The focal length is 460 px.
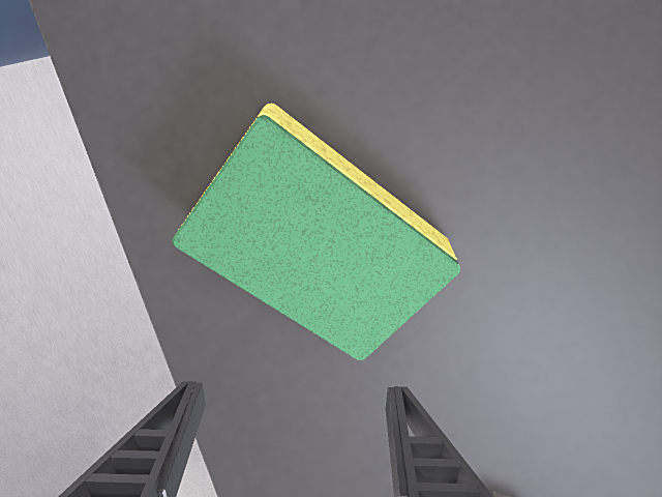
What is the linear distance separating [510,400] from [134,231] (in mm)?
224

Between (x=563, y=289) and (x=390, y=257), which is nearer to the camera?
(x=390, y=257)

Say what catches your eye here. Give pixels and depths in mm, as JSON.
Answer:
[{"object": "sponge", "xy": [316, 237], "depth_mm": 187}]

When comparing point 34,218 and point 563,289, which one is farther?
point 34,218

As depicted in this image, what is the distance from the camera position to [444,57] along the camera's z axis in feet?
0.58

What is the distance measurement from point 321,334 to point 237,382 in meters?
0.08

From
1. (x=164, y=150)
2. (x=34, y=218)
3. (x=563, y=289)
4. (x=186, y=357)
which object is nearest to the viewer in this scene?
(x=164, y=150)

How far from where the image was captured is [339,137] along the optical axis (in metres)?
0.19

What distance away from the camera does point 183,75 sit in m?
0.18

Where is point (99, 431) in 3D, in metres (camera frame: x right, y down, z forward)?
(-0.701, 0.553, 1.397)

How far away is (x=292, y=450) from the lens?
11.47 inches

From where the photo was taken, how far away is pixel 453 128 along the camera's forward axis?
0.19 m

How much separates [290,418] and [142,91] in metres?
0.20

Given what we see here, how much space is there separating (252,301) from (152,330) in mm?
1075

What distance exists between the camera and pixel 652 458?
0.29 metres

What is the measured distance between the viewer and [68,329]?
1207 mm

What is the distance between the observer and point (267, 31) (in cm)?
17.5

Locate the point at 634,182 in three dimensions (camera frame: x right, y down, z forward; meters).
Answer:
(0.133, -0.029, 0.201)
